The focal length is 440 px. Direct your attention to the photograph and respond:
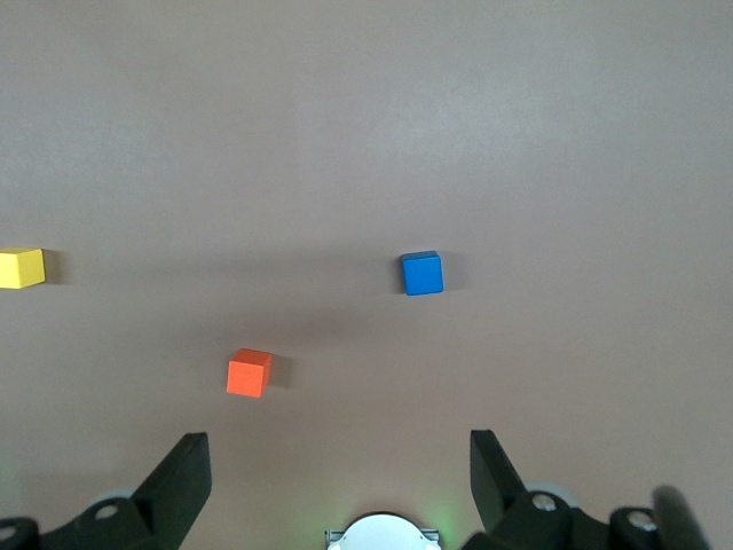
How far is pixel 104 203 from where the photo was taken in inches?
24.82

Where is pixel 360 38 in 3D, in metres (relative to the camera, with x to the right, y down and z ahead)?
(-0.012, -0.310, 0.572)

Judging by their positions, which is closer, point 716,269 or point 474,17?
point 474,17

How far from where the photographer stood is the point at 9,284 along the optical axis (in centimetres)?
60.4

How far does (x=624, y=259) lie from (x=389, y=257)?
330 mm

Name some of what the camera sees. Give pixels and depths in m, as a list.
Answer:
- yellow block (22,267): 0.611 m
- blue block (422,272): 0.584 m

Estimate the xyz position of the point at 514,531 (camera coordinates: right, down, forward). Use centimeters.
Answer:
(3.1, 5.5, 9.4)

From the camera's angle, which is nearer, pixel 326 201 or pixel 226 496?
pixel 326 201

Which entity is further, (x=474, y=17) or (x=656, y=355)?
(x=656, y=355)

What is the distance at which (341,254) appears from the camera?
0.635 meters

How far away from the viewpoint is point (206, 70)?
0.588 meters

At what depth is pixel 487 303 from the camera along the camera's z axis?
64.0cm

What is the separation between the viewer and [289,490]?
721 mm

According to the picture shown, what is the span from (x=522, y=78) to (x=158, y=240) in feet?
1.803

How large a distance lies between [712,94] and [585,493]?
0.604m

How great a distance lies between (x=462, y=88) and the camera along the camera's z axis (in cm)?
58.0

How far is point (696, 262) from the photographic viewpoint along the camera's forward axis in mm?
615

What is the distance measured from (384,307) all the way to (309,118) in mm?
282
